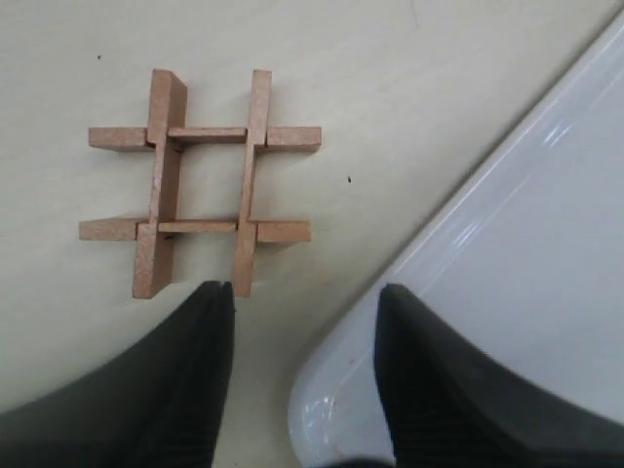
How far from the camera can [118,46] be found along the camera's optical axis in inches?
7.11

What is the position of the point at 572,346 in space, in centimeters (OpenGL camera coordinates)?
(9.8, -5.0, -18.0)

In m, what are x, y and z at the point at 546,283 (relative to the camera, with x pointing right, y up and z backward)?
(0.088, -0.026, -0.180)

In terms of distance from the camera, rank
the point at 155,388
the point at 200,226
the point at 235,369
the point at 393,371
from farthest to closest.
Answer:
the point at 235,369
the point at 200,226
the point at 393,371
the point at 155,388

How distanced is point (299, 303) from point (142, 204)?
69 mm

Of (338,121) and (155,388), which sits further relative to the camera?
(338,121)

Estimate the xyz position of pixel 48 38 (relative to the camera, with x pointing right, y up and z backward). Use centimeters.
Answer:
(-9.8, 6.5, -18.1)

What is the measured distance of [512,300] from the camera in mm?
180

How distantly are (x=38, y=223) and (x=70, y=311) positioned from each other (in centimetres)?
3.5

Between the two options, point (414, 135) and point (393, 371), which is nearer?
point (393, 371)

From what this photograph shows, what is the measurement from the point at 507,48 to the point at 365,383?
0.14 meters

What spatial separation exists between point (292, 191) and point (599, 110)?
0.12 m

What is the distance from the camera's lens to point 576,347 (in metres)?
0.18

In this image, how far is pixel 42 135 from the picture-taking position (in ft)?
0.59

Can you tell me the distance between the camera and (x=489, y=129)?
18.0 cm

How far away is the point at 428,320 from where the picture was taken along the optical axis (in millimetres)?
96

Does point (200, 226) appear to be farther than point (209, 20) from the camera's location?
No

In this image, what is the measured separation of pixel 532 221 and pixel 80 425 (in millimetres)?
167

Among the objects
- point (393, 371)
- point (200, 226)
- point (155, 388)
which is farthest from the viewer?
point (200, 226)

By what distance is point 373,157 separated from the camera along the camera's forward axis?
0.18m

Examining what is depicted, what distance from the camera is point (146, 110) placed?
18.0 cm

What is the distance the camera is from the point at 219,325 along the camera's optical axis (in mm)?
102

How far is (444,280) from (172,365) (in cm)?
12.5
